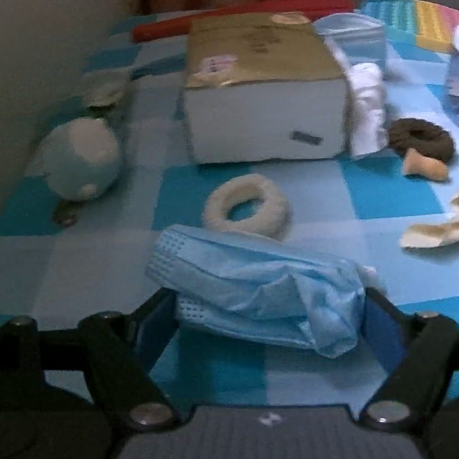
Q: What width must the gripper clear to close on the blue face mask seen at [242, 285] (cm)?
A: 3.9cm
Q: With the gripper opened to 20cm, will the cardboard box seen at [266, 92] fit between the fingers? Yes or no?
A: yes
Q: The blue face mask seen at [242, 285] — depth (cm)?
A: 14.1cm
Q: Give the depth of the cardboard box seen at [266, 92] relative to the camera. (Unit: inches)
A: 8.8in
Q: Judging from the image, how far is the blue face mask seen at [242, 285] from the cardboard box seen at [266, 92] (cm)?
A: 12.2cm
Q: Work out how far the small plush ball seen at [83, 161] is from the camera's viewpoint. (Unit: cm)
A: 20.2cm
